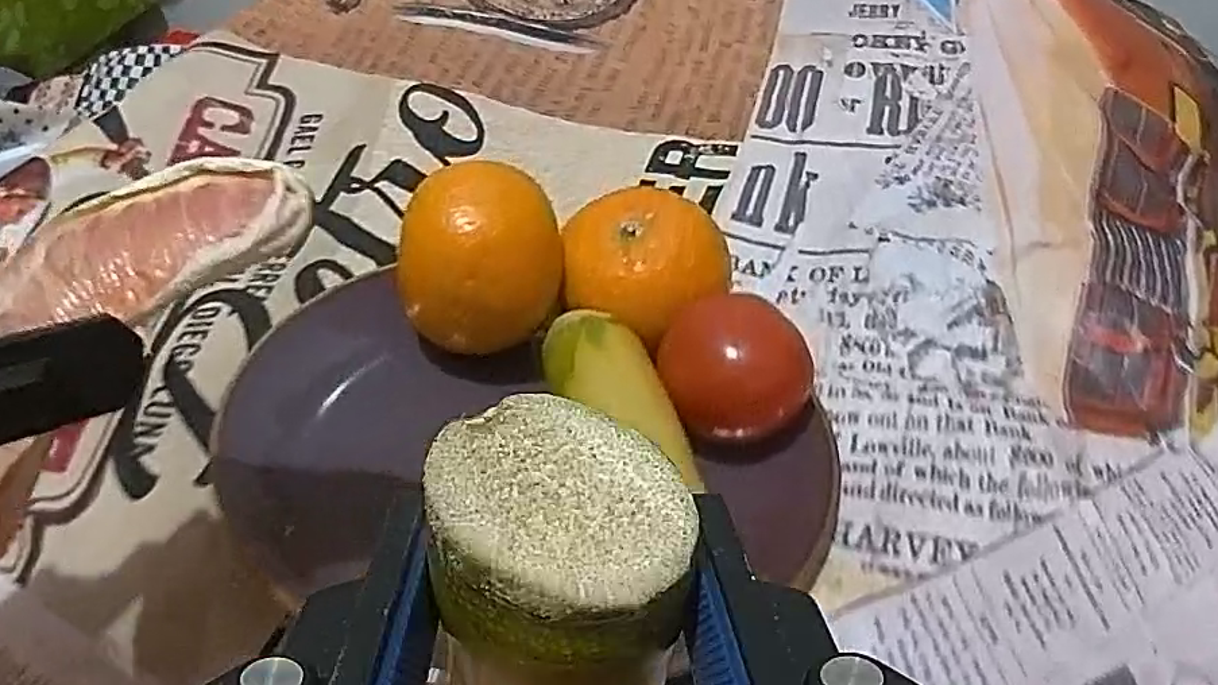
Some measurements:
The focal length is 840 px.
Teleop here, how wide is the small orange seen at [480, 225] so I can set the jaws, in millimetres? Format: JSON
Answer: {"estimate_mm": 55}
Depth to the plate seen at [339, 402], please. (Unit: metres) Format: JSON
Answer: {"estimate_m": 0.275}
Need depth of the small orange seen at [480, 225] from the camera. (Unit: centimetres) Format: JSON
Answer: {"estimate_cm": 26.8}
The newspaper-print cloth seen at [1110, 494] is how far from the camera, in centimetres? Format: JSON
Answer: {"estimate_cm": 22.4}
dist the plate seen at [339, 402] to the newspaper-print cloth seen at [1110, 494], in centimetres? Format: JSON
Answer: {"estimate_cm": 26.0}
